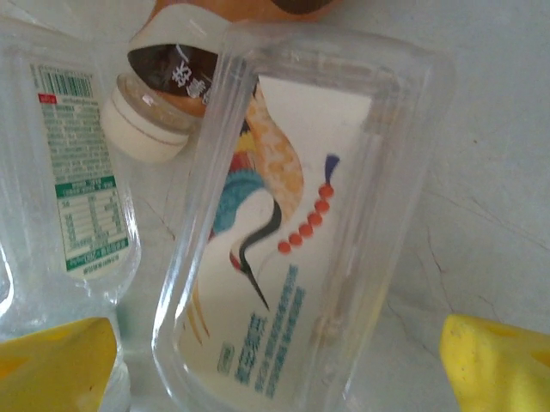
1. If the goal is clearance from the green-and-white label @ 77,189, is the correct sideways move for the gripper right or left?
right
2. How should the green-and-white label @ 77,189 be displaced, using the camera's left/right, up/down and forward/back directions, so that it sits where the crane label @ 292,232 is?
7.3 centimetres to the right, 1.2 centimetres down, 4.6 centimetres back
